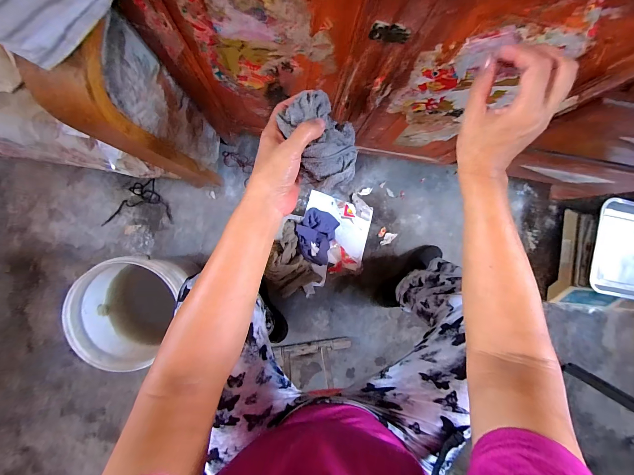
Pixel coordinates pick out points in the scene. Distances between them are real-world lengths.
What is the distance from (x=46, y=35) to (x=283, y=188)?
0.260 metres

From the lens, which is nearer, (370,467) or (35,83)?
(370,467)

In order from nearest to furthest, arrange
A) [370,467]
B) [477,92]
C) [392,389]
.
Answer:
[370,467] → [477,92] → [392,389]

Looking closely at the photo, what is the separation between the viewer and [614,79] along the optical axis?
1.064 feet

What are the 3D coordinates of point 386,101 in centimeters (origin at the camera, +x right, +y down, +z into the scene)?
(11.1, -21.9, 43.9)

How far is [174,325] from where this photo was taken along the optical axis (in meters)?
0.315

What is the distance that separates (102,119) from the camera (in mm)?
368

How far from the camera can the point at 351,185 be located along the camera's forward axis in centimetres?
88.7

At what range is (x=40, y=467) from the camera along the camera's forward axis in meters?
0.788

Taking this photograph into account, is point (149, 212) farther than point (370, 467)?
Yes

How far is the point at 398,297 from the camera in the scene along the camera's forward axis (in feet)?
2.584

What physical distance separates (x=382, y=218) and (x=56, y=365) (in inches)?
42.47

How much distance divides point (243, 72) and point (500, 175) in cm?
39.2

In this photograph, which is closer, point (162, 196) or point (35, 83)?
point (35, 83)

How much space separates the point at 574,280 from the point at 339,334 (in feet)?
2.409

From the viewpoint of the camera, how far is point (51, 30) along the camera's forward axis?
254 mm

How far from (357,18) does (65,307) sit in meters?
0.755

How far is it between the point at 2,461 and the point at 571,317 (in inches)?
71.78

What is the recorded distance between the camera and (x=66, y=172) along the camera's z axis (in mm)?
791

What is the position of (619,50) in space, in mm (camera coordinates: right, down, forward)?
(315, -194, 284)

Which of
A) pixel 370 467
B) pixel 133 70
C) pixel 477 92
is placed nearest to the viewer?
pixel 370 467

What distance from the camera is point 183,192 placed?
0.819m

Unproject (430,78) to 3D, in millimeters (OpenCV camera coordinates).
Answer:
(151, -212, 363)
